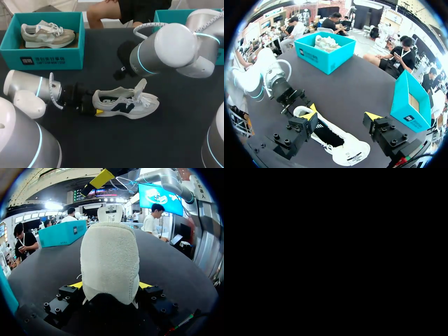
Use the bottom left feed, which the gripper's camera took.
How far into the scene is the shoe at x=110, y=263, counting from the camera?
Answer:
6.5 cm.
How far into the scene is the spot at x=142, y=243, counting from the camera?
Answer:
39.2 cm.
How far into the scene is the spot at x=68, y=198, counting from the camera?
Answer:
450.5 cm.
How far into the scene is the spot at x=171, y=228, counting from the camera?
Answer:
131.0 cm.
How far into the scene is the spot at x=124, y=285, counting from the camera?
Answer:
6.6 cm.
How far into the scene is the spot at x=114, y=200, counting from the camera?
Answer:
508.5 cm.
